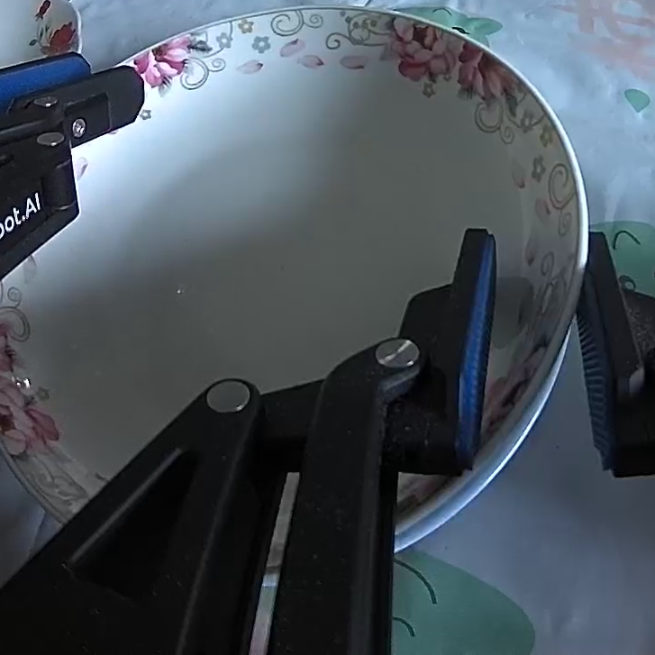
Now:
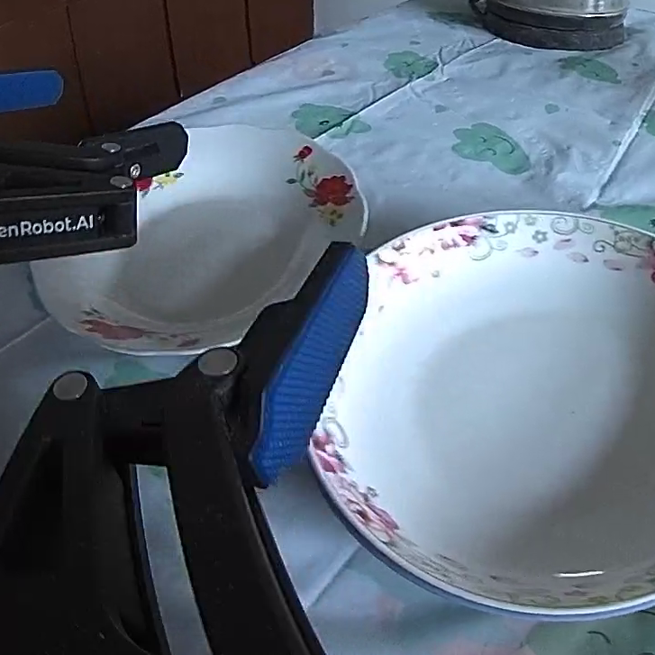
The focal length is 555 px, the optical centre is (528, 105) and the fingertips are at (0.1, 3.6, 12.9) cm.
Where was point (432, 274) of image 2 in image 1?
[142, 116]
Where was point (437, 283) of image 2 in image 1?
[146, 126]
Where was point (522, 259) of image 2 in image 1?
[242, 78]
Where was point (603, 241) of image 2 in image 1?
[336, 34]
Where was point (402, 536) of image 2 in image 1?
[54, 448]
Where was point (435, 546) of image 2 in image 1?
[98, 460]
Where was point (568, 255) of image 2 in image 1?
[298, 61]
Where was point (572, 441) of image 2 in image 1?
[282, 306]
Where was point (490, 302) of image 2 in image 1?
[204, 138]
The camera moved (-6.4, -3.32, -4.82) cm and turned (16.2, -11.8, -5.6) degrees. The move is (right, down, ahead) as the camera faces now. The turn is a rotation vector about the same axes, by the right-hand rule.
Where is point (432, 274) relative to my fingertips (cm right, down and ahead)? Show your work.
In image 1: (142, 116)
Lens distortion: too large to triangulate
Depth ≈ 22.4 cm
Right of the camera ≈ -4.0 cm
Down from the camera ≈ 7.1 cm
From the fingertips = (right, down, depth) − fingertips = (-4.0, 7.1, 22.4) − (0.1, 3.6, 12.9) = (-4.1, 3.5, 9.5) cm
Between the fingers? no
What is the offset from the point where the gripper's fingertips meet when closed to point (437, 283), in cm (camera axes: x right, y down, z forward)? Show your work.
In image 1: (146, 126)
Lens distortion: too large to triangulate
Depth ≈ 22.4 cm
Right of the camera ≈ -3.8 cm
Down from the camera ≈ 7.5 cm
From the fingertips = (right, down, depth) − fingertips = (-3.8, 7.5, 22.4) − (0.1, 3.6, 12.9) = (-3.9, 3.9, 9.5) cm
Between the fingers? no
